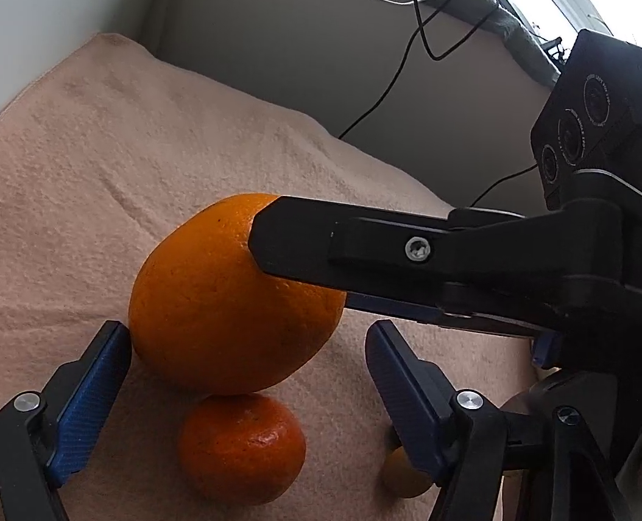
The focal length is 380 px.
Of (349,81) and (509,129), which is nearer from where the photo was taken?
(349,81)

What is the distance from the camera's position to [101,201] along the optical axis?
0.466 ft

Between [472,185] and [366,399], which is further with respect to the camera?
[472,185]

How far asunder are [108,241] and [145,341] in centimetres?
6.1

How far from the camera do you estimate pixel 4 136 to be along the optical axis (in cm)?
11.7

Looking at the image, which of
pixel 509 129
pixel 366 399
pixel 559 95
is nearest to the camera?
pixel 559 95

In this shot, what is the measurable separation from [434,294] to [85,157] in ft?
0.526

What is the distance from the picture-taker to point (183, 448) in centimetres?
9.9

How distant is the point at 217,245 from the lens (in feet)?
0.306

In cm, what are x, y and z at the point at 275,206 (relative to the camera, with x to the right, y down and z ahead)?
(-1.1, -1.3, 8.6)

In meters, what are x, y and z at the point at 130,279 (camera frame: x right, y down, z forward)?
(-0.074, 0.008, 0.134)

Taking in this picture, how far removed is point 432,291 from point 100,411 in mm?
87

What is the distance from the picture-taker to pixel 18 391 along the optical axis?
0.085 meters

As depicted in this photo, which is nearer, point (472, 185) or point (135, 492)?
point (135, 492)

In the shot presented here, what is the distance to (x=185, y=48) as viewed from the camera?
342mm

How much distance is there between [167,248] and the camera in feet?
0.323

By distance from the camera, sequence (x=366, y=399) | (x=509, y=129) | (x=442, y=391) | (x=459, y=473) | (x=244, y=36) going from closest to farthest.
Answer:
(x=459, y=473) → (x=442, y=391) → (x=366, y=399) → (x=244, y=36) → (x=509, y=129)

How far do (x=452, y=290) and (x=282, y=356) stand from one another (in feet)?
0.165

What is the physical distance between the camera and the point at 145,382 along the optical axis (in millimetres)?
117

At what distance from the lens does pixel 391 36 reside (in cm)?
34.6

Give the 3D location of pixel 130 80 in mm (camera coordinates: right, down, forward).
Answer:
(-114, -111, 189)

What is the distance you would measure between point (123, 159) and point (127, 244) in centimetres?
5.0
